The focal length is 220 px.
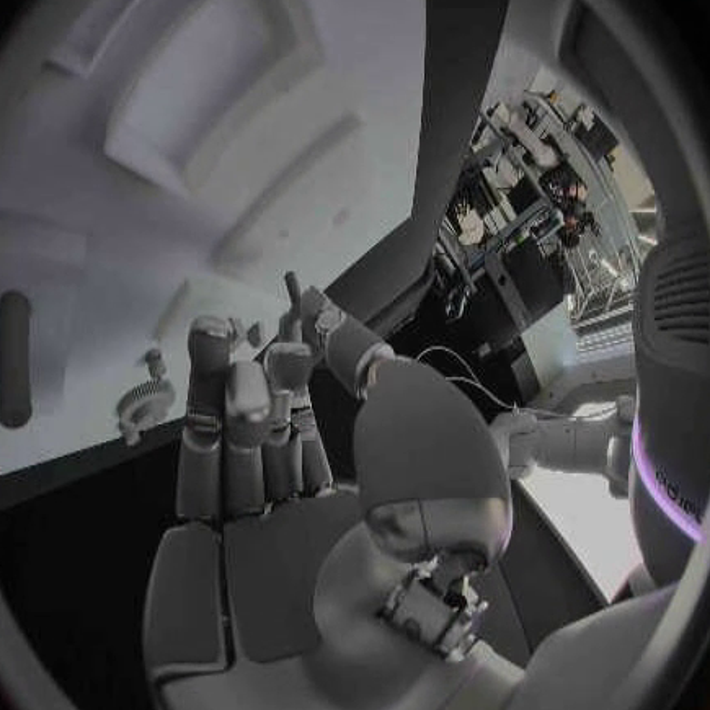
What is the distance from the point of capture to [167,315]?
0.371 feet

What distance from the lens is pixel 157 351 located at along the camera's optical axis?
0.128m

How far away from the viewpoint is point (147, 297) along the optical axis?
3.54 inches

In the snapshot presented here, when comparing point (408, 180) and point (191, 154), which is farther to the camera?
point (408, 180)

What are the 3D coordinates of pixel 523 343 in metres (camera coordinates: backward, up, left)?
(-3.079, 0.173, -2.793)

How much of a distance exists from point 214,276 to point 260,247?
1.38 inches

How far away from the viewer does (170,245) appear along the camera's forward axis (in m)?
0.082

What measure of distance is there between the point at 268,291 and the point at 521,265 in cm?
128.7

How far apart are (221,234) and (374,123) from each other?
10.6 centimetres

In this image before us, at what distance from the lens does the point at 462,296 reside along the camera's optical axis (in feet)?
3.184

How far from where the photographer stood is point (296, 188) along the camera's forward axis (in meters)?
0.115

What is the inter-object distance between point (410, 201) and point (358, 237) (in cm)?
7.2

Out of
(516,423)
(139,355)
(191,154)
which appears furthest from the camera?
(516,423)

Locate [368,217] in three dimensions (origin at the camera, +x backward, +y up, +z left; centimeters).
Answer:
(-19.8, 10.6, -1.4)

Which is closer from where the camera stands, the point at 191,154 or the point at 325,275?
the point at 191,154

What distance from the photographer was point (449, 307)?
122.1 centimetres

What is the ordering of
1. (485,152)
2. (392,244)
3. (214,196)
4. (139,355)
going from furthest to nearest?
(485,152) → (392,244) → (139,355) → (214,196)

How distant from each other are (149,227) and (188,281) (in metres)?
0.046

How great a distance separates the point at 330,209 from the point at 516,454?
48.3 centimetres

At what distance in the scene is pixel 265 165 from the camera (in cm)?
8.9

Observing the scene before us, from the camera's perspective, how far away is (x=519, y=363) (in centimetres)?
308.9

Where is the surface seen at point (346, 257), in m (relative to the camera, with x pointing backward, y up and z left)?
(-0.240, 0.089, 0.008)

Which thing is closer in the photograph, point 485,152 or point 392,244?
point 392,244
